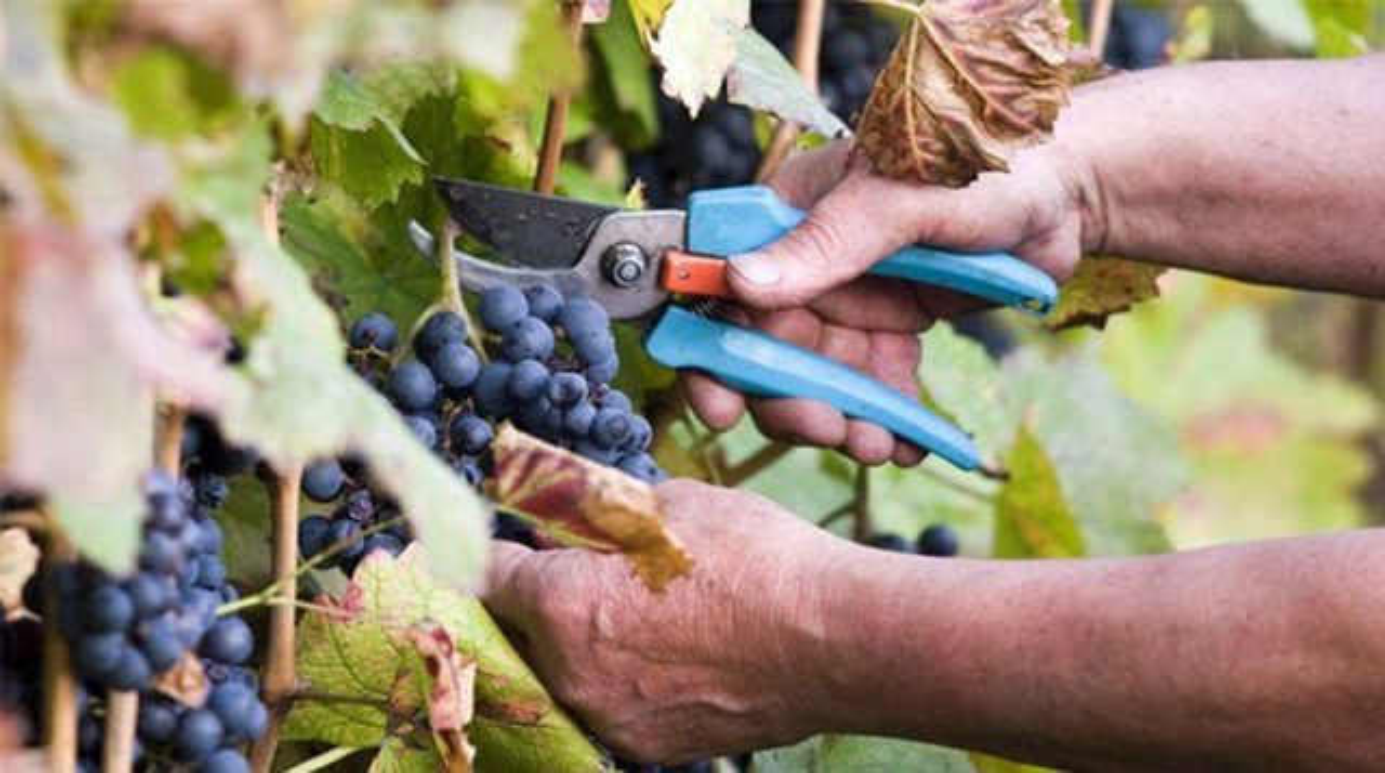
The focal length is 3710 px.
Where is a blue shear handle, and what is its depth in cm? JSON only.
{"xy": [914, 265], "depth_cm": 121.0}
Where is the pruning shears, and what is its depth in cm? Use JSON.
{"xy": [695, 269], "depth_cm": 116.3}
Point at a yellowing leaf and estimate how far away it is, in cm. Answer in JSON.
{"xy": [587, 505], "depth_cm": 97.2}
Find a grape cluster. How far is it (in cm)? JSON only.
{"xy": [472, 403], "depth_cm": 108.4}
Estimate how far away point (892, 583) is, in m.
1.070
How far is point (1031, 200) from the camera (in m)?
1.236
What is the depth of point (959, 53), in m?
1.147
